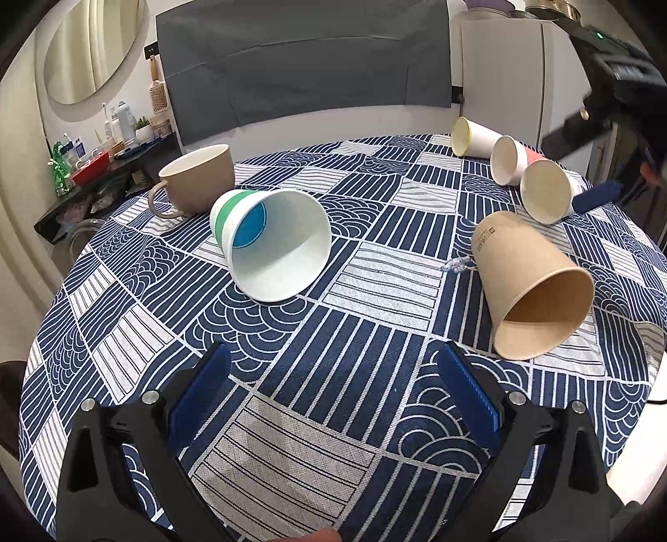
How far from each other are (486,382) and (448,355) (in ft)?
0.084

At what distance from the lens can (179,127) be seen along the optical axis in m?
0.737

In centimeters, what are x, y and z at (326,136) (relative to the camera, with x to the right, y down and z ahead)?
(-2.6, -53.7, 92.1)

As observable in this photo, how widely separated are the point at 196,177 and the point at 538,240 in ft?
1.047

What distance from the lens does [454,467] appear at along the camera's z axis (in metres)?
0.088

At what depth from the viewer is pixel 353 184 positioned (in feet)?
1.008

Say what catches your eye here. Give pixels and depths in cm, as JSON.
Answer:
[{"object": "brown paper cup", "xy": [530, 287], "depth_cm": 9.6}, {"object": "tabletop", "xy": [375, 233], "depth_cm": 22.7}]

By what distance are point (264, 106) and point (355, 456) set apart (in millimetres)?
1014

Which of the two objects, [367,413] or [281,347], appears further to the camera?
[281,347]

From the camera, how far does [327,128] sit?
89.8 centimetres

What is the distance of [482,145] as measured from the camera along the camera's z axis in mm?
345

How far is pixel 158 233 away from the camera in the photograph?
269 mm

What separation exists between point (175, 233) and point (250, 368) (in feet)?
0.706

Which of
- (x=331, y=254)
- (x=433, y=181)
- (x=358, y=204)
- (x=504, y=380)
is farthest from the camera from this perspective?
(x=433, y=181)

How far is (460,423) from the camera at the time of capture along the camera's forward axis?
0.105 metres

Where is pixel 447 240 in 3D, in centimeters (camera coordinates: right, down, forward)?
(10.2, -2.9, 21.3)

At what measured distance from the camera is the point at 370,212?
25.5 centimetres

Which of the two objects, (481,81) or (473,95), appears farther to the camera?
(473,95)
